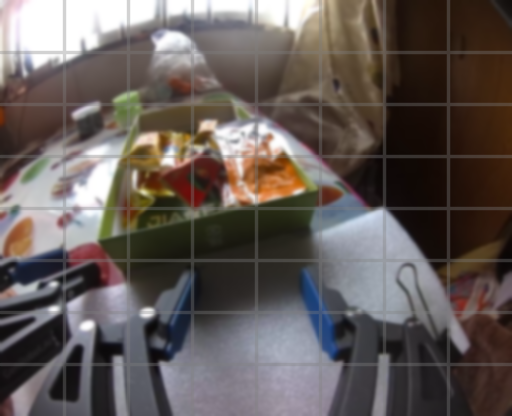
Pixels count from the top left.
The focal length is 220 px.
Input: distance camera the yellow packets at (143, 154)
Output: Around 167 mm.
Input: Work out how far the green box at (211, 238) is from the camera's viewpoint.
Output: Around 131 mm.
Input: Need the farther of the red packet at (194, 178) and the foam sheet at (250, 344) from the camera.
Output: The red packet.
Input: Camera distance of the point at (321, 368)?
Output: Around 83 mm.
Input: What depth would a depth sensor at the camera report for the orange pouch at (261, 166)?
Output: Around 167 mm.
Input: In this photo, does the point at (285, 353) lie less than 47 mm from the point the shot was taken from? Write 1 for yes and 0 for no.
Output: 0
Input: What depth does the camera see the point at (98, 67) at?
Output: Around 420 mm.
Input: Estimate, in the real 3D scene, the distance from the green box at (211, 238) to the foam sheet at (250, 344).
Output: Around 68 mm.
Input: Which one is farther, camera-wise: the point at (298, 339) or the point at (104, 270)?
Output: The point at (104, 270).
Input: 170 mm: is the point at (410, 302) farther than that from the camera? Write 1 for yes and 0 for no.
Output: 0
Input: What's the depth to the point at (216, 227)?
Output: Around 127 mm.
